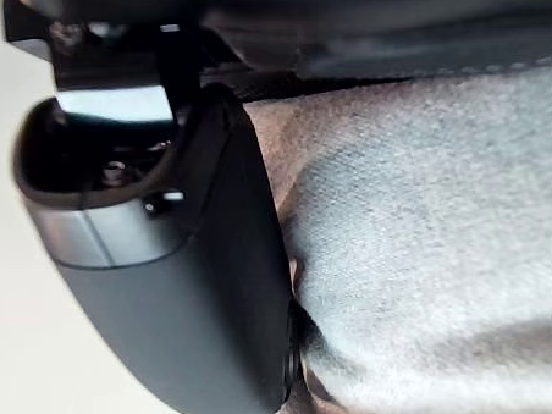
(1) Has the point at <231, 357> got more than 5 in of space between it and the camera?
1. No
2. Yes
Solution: 1.
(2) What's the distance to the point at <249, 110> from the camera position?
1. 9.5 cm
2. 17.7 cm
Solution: 1.
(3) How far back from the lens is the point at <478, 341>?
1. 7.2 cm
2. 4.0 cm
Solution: 1.
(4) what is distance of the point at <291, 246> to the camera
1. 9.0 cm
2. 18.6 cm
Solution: 1.
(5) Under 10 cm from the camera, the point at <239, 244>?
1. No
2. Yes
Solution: 2.
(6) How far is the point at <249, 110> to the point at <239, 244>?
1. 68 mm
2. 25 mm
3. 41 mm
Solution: 3.
